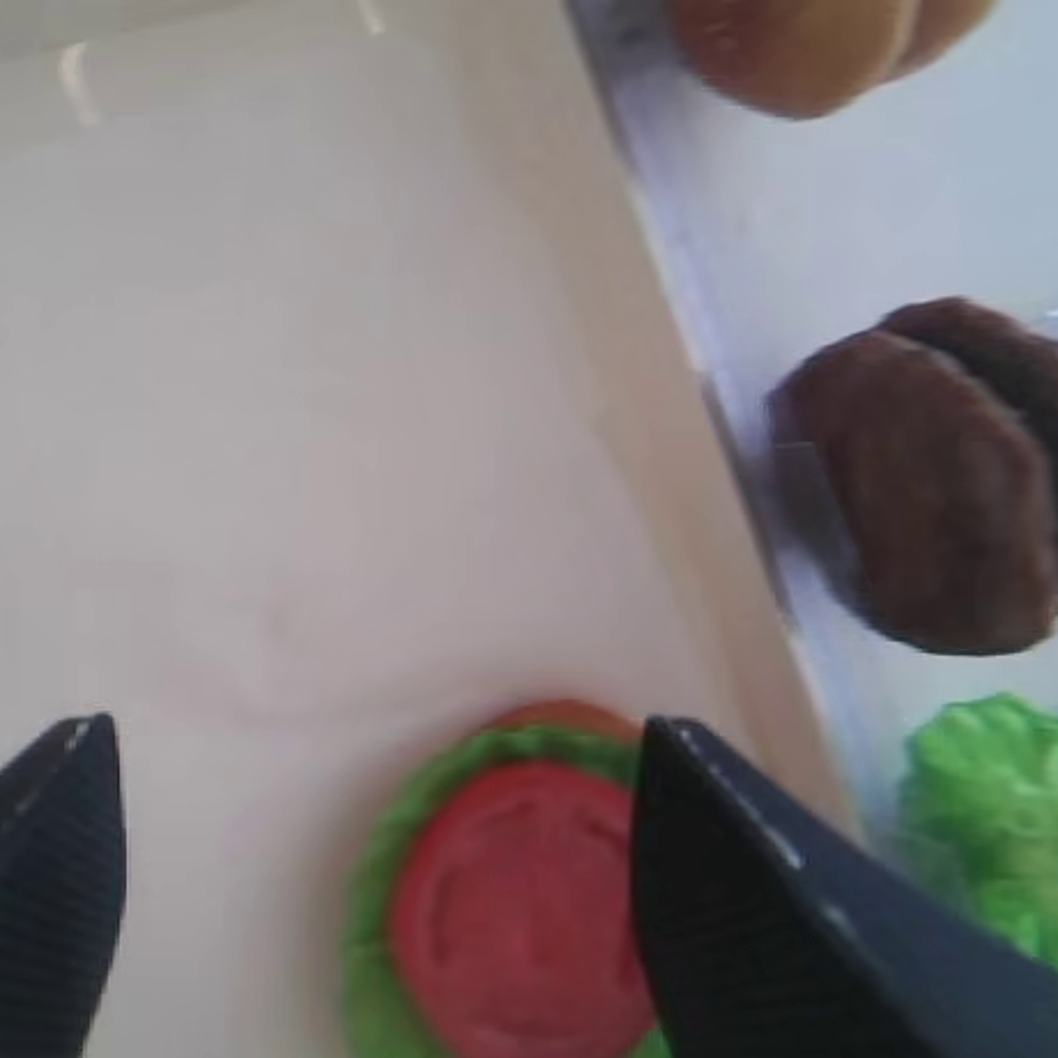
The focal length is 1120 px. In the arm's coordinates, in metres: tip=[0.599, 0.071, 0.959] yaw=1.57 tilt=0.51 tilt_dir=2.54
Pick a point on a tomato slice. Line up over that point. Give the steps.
Tomato slice: at (511, 909)
Spot straight below the gripper: (165, 644)
Offset right in the image ≈ 0.080 m
Offset up in the image ≈ -0.065 m
Image right, in the arm's axes = (cos(yaw), sin(yaw)) = (cos(1.57), sin(1.57)) = (0.001, 1.000)
Image up, in the arm's axes = (-sin(yaw), cos(yaw)) = (-1.000, 0.001)
Move = offset right · image right + offset up · image up = 0.080 · (0.001, 1.000) + (-0.065) · (-1.000, 0.001) = (0.065, 0.080) m
New position = tip + move = (0.599, 0.071) + (0.065, 0.080) = (0.664, 0.151) m
Length of the move = √(0.065² + 0.080²) = 0.103 m
Lined up already (within 0.02 m)? 0.103 ≥ 0.02, so no
